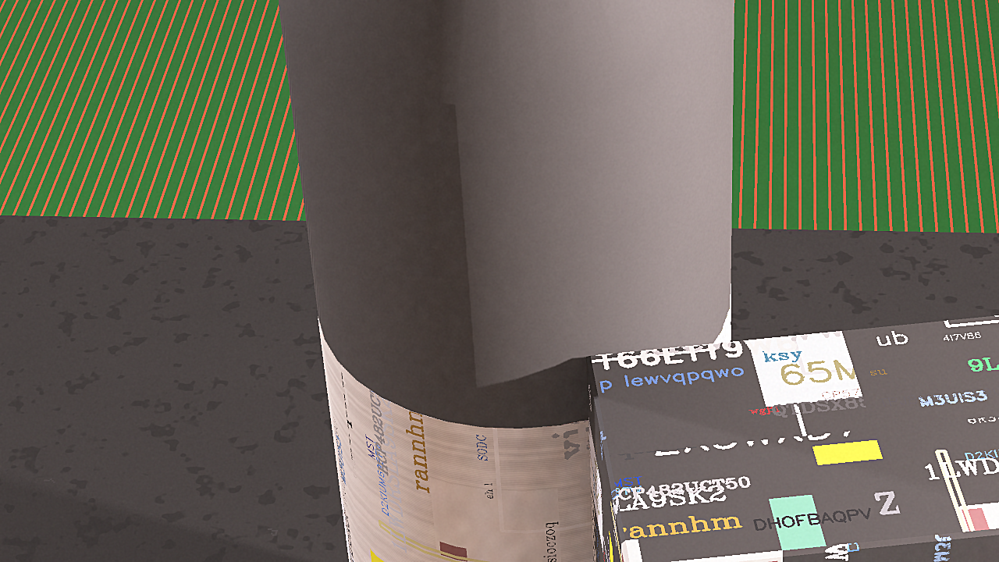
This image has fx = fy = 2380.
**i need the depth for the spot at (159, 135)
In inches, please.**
88 in

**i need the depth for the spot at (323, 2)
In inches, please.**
17 in

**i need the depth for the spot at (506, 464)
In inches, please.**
19 in

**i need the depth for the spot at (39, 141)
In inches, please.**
88 in

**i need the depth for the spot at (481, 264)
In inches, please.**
18 in

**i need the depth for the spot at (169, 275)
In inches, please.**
30 in

